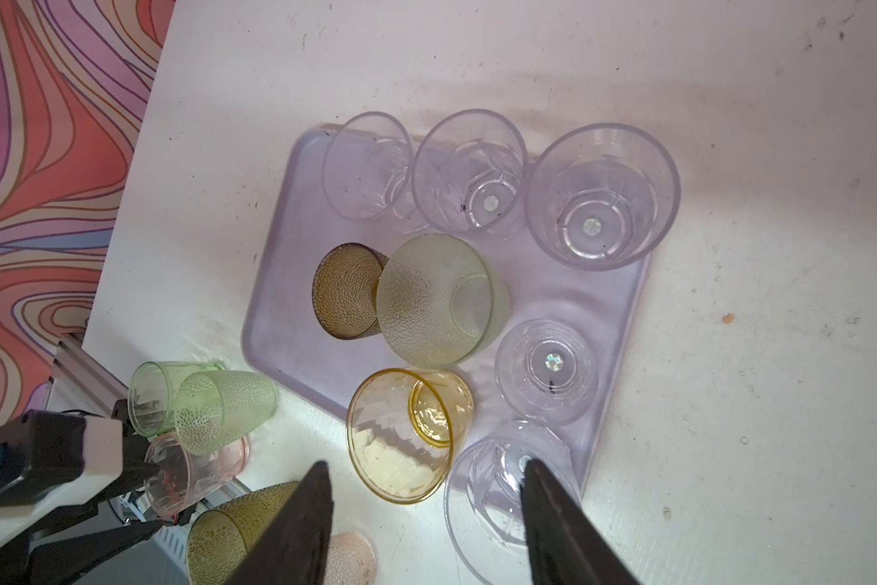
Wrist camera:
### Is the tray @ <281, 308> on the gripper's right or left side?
left

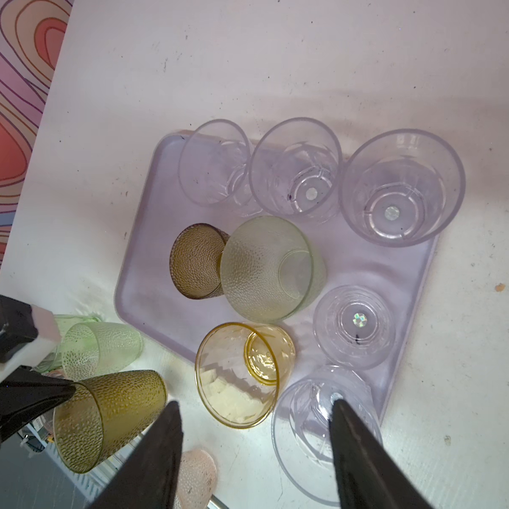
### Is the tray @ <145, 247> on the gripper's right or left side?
left

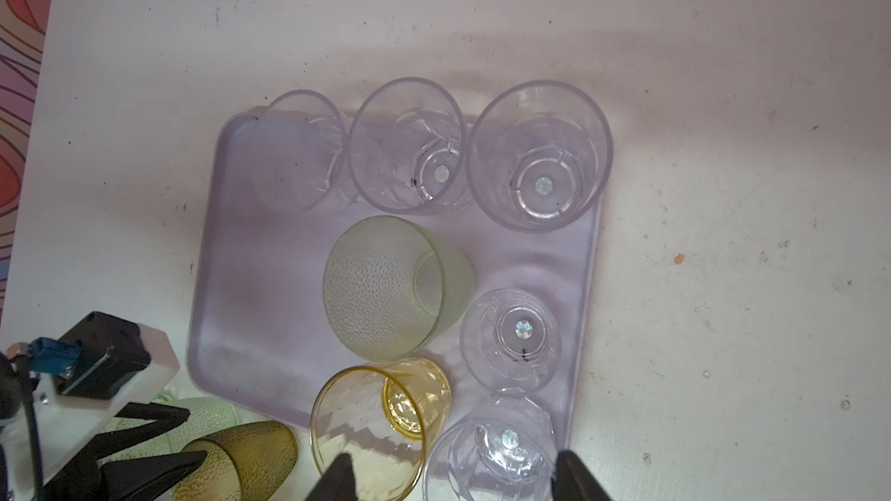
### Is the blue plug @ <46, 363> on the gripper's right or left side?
left

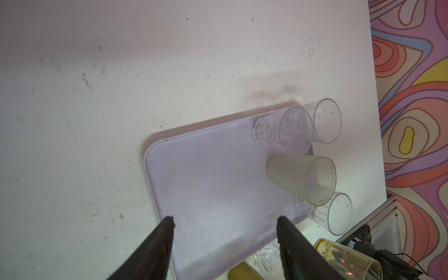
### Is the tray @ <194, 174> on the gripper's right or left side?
left

